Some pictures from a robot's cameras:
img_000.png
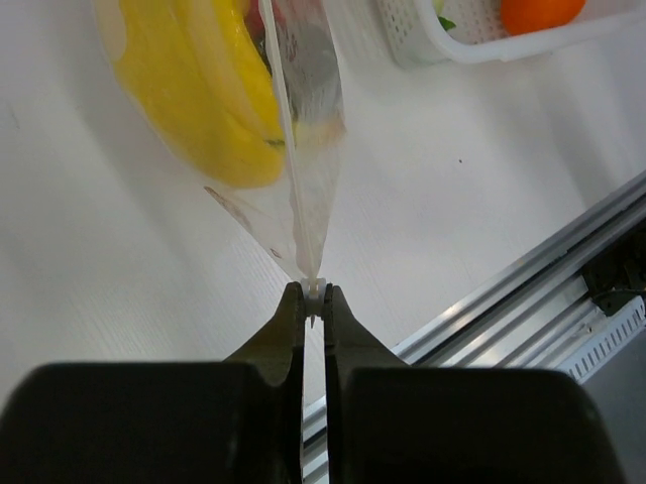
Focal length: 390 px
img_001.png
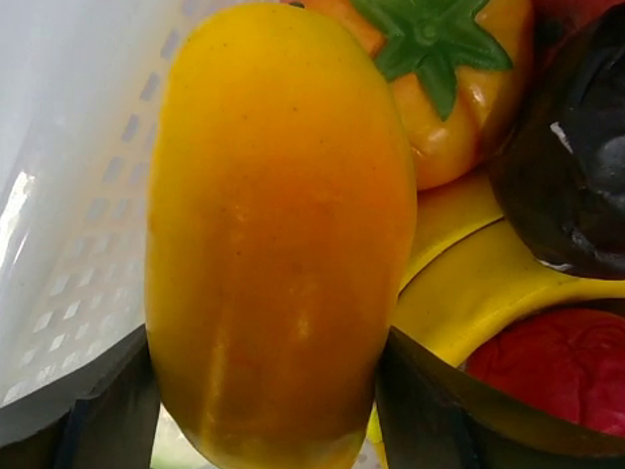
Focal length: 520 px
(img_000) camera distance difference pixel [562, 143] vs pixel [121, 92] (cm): 14.7
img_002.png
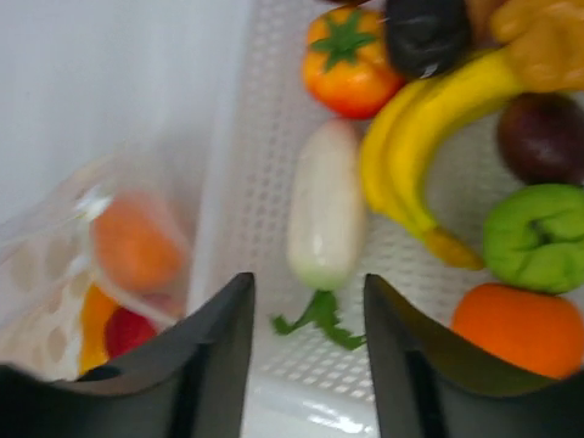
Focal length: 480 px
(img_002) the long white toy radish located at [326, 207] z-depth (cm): 33.0
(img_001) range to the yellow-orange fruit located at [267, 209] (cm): 9.6
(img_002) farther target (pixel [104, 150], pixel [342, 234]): pixel [104, 150]
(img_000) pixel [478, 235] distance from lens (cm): 41.4
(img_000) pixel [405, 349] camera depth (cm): 38.2
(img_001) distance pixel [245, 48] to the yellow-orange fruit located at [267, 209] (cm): 3.0
